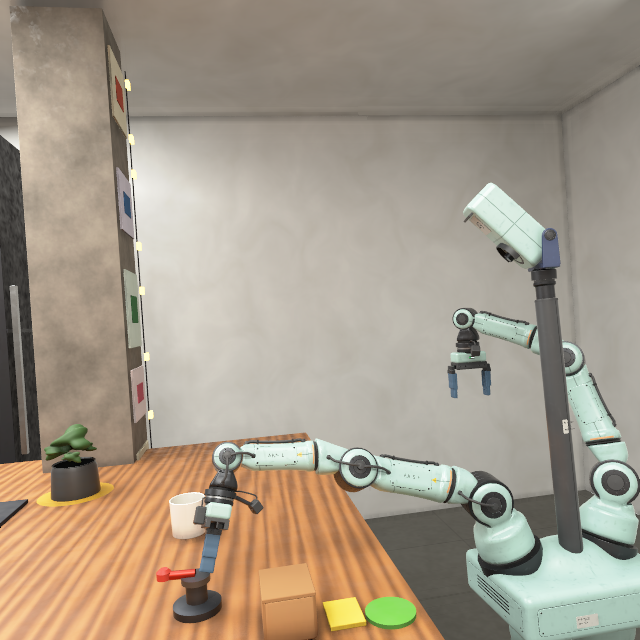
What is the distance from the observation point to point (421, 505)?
3974 millimetres

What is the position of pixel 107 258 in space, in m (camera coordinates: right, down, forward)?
(-0.938, -0.272, 2.320)

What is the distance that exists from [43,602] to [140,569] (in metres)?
0.216

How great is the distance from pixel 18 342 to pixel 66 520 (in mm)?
1465

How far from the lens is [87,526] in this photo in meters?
1.615

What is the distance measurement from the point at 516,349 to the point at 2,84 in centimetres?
389.0

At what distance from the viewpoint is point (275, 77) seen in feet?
10.522

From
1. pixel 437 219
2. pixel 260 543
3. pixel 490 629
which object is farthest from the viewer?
pixel 437 219

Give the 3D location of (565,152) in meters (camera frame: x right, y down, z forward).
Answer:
(1.945, -1.327, 4.163)

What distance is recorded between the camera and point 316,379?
12.623 ft

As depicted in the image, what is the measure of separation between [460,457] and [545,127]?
8.781ft

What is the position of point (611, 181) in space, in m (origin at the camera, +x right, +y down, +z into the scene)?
(2.048, -0.973, 3.692)

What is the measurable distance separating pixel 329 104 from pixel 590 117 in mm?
1927

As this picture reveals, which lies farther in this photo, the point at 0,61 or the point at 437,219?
the point at 437,219

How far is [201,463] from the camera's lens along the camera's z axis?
7.409 feet

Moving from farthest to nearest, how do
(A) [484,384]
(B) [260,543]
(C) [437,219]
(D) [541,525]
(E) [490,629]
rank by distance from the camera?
1. (C) [437,219]
2. (D) [541,525]
3. (E) [490,629]
4. (A) [484,384]
5. (B) [260,543]

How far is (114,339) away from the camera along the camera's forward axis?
2.323 m

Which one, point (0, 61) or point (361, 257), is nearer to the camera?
point (0, 61)

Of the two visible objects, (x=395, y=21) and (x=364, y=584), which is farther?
(x=395, y=21)

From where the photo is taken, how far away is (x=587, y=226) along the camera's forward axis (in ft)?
13.019

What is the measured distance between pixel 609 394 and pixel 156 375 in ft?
10.742

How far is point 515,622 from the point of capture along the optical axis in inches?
44.12

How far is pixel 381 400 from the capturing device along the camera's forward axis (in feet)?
12.885
